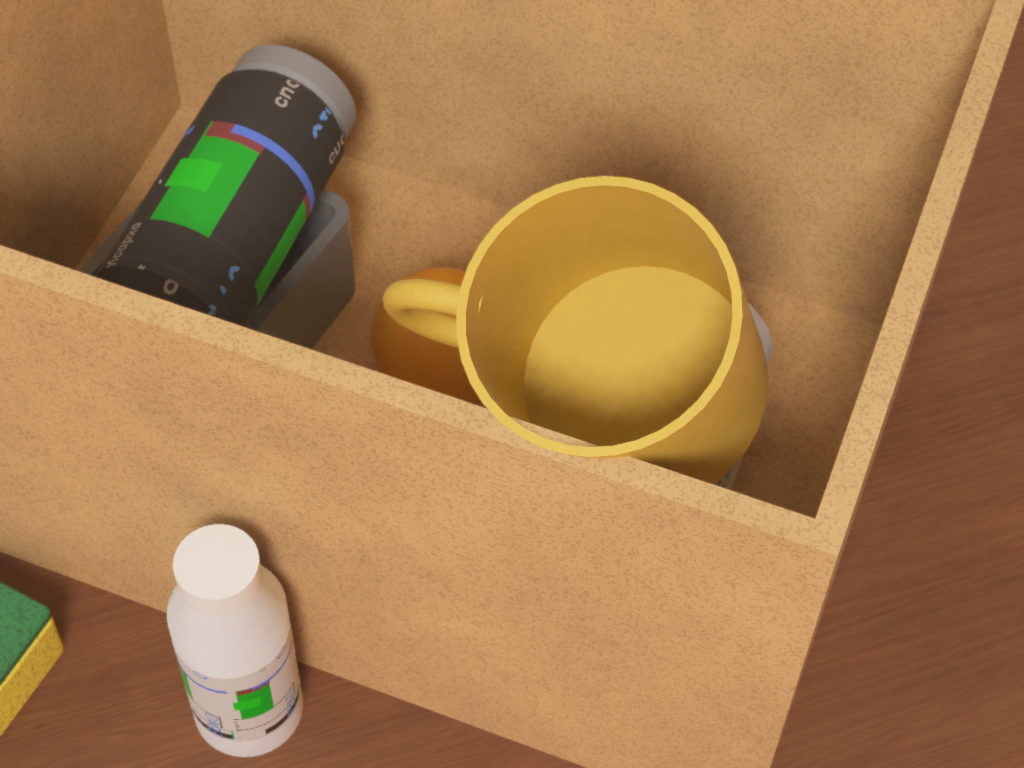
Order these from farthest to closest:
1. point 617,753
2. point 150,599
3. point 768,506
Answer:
point 150,599, point 617,753, point 768,506

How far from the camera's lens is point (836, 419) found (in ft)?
2.859

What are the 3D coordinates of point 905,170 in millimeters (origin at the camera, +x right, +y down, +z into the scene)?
(162, -88, 814)

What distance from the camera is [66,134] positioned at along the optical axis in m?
0.857

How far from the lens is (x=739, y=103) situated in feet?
2.688

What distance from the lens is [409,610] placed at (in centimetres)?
72.7

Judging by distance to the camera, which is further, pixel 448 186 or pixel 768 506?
pixel 448 186

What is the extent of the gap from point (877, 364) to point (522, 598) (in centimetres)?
15.1

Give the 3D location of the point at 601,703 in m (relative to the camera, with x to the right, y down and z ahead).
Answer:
(0.033, 0.118, 0.729)

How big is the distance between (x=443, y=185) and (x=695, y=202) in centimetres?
13.0

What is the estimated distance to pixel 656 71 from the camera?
0.823 meters

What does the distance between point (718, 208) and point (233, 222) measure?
224 millimetres

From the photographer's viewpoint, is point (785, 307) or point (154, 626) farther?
point (785, 307)

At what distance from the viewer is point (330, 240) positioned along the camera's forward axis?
0.851 metres

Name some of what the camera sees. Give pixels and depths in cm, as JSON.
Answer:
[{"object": "jar", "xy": [237, 186], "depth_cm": 79.1}]

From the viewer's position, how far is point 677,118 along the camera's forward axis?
33.11 inches

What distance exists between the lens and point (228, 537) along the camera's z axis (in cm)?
69.9

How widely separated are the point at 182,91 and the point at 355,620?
32.6cm
